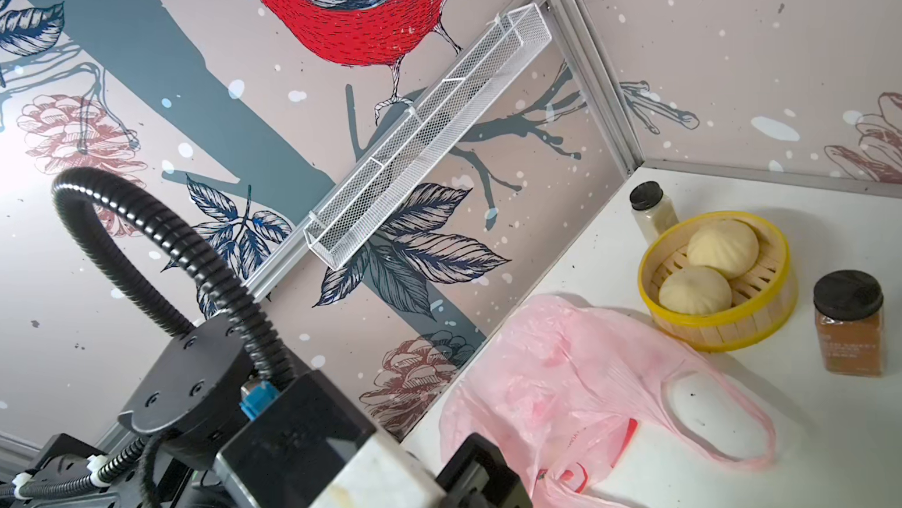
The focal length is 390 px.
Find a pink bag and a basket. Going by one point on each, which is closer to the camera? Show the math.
Pink bag: pixel (563, 385), depth ≈ 57.0 cm
Basket: pixel (764, 290), depth ≈ 42.0 cm
Depths: 42.0 < 57.0
Closer to the camera: basket
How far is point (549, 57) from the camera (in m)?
0.694
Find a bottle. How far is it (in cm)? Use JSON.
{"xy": [846, 293], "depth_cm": 33.8}
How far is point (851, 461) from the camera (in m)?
0.354
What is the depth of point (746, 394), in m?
0.435
